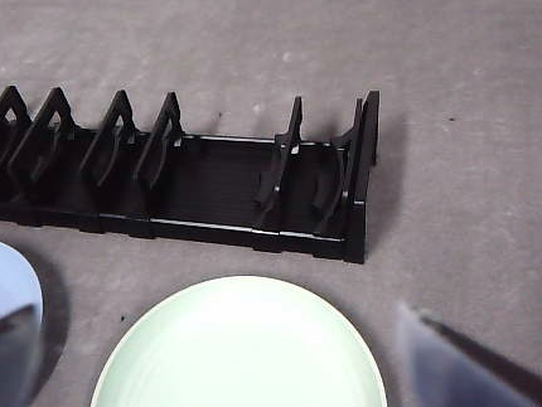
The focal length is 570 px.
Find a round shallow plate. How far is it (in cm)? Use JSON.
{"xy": [243, 369], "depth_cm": 41.9}
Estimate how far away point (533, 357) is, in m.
0.390
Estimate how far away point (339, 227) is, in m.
0.443
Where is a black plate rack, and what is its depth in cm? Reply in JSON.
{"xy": [280, 193], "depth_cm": 46.6}
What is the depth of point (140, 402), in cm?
41.6
